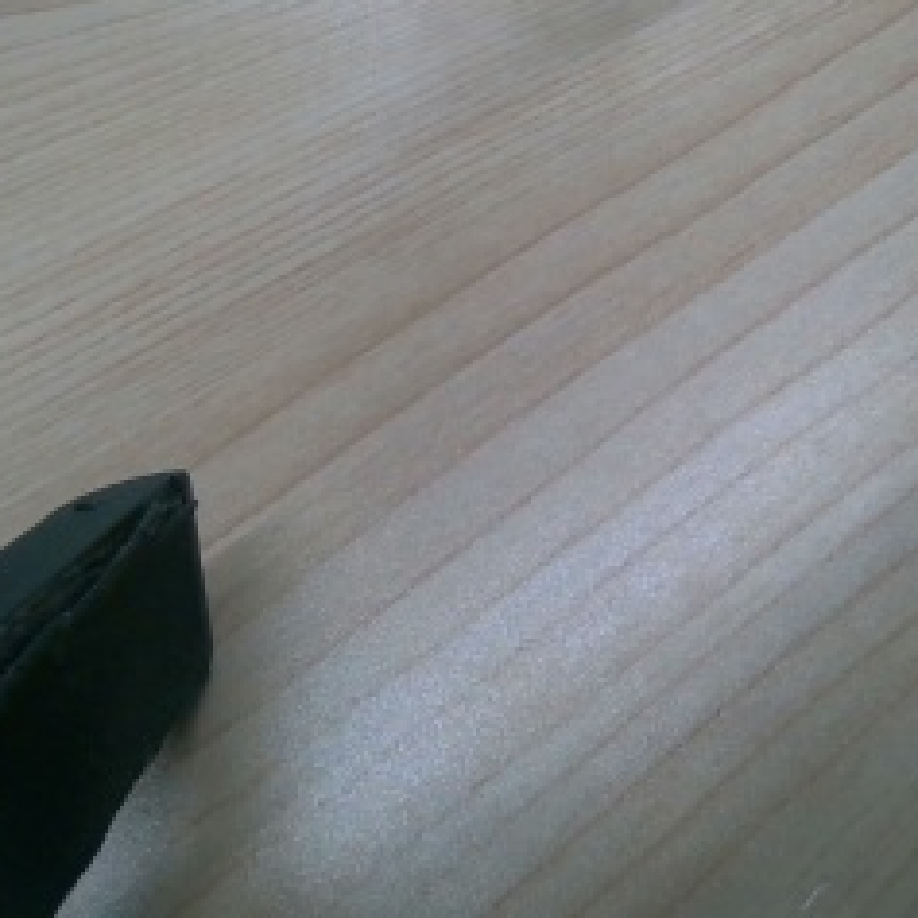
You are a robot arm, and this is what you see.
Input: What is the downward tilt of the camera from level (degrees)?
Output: ~65 degrees
